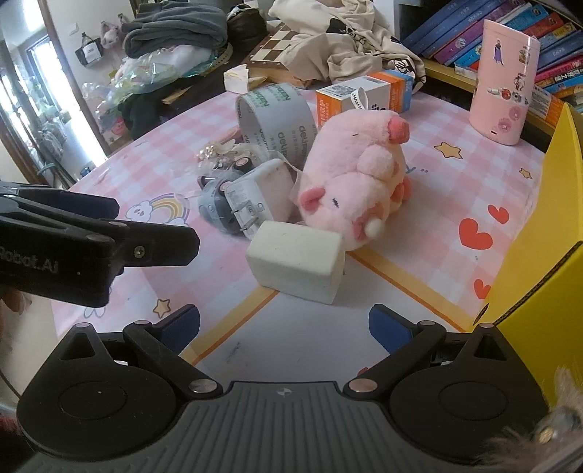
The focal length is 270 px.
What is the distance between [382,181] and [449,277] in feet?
0.281

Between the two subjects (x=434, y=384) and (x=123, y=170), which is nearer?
(x=434, y=384)

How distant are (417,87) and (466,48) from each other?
150 millimetres

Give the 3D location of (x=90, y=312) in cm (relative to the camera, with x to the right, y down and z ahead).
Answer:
(-17.0, 6.3, 19.3)

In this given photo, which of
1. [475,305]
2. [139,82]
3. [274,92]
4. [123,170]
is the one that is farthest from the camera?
[139,82]

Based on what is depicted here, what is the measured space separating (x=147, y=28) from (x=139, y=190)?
36.5cm

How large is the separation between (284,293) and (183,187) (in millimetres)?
169

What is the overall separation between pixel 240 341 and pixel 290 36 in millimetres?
503

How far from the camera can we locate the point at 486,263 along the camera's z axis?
16.9cm

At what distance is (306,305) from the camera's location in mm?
175

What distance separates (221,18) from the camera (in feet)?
1.395

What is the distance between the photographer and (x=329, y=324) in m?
0.165

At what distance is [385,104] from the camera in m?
0.290

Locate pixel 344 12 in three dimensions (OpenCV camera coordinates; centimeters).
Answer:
(10.5, -38.8, 32.7)

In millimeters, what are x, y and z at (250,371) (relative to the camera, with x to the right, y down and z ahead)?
(-19, 79, 152)

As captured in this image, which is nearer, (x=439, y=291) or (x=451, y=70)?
(x=439, y=291)

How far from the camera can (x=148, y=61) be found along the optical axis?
0.392 metres

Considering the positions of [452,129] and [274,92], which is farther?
[452,129]

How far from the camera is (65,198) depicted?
14.8 centimetres

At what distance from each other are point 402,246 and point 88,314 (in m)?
0.270

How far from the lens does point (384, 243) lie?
7.72 inches

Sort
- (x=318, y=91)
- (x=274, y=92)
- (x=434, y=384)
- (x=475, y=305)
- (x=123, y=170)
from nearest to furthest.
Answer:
(x=434, y=384)
(x=475, y=305)
(x=274, y=92)
(x=318, y=91)
(x=123, y=170)

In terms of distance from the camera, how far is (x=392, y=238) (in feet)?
0.650
